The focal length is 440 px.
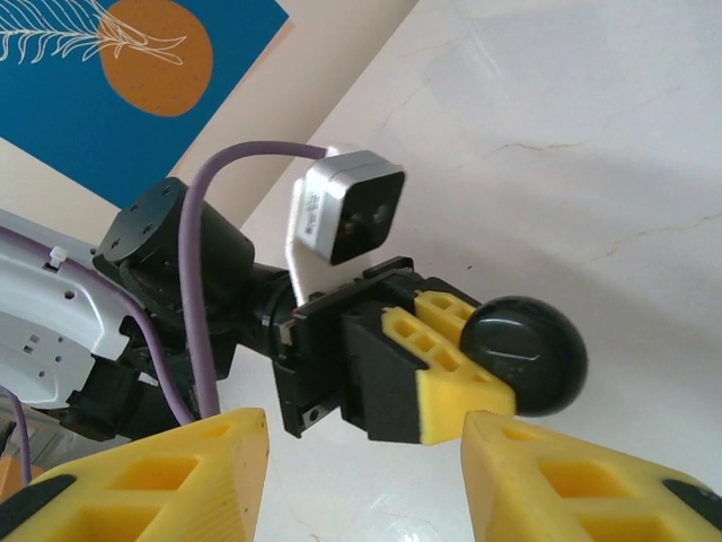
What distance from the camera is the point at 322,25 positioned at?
0.738 m

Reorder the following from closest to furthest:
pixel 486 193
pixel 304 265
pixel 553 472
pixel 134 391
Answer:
pixel 553 472 < pixel 304 265 < pixel 486 193 < pixel 134 391

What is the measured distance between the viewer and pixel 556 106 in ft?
1.253

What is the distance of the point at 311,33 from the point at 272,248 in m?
0.390

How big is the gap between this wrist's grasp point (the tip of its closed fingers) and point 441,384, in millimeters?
76

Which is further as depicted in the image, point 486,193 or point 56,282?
point 486,193

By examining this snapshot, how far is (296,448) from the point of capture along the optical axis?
0.381 m

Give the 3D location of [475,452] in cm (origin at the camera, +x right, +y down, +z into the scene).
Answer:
(2.2, 3.4, 8.4)

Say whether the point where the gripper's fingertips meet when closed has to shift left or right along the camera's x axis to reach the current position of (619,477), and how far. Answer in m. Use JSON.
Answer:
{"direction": "right", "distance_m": 0.037}

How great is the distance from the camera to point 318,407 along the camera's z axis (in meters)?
0.207

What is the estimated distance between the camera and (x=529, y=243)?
32.8cm

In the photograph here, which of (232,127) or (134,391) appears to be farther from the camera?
(232,127)

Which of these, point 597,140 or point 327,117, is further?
point 327,117

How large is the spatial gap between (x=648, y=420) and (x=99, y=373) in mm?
473

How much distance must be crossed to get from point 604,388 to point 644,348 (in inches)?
1.22

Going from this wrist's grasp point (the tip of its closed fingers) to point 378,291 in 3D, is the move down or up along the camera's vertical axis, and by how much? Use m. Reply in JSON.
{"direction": "up", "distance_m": 0.023}

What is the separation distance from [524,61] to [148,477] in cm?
49.3

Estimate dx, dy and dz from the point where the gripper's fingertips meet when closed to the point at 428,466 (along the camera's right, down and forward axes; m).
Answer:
(0.044, 0.095, 0.196)

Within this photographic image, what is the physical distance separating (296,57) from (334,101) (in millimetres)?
99

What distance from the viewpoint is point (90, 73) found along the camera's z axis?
0.619 metres

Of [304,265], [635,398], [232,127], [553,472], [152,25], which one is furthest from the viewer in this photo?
[232,127]

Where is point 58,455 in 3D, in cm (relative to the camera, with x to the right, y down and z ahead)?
(-51.0, 31.3, 74.4)

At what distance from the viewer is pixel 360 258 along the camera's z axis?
235mm

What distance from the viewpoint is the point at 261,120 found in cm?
74.8

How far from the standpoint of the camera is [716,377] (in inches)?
8.37

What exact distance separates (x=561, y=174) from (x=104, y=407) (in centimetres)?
48.3

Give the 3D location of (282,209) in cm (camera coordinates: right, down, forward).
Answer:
(-11.2, -9.1, 65.4)
